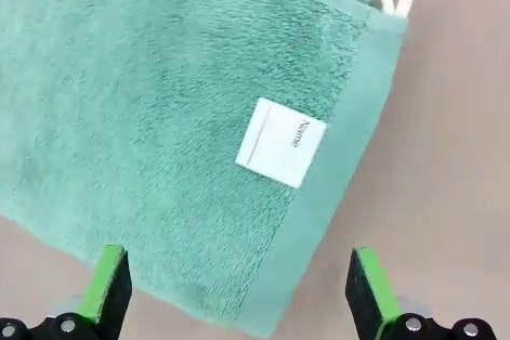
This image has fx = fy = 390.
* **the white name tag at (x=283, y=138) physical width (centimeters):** 3.2
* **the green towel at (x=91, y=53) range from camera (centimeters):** 18.0
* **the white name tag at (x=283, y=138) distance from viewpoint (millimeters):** 177
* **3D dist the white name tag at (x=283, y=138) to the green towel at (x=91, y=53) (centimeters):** 10.1
